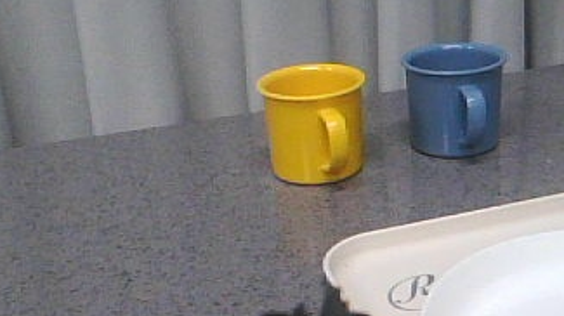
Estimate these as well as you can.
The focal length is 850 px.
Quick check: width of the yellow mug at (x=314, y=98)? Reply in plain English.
To grasp the yellow mug at (x=314, y=98), the gripper must open about 7 cm.
